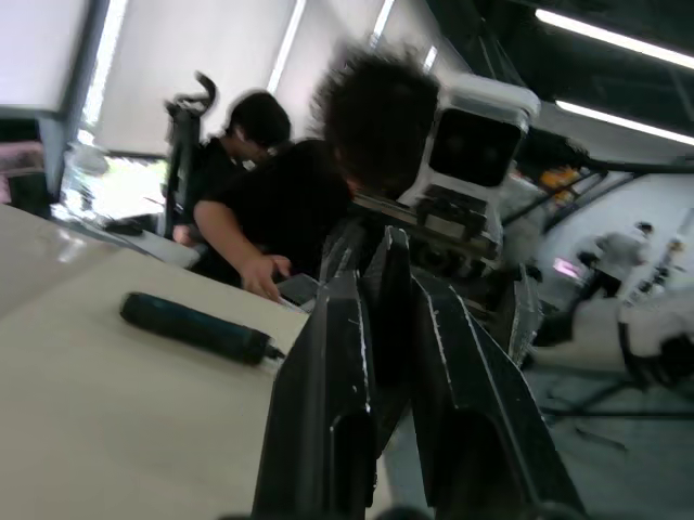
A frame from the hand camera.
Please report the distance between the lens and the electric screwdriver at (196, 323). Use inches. 19.0 inches.
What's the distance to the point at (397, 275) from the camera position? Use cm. 8.2 centimetres.
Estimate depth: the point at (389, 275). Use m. 0.082 metres.
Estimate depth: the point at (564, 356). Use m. 0.357 metres.
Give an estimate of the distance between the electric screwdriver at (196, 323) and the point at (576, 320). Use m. 0.385 metres.
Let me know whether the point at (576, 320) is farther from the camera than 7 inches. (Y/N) Y.
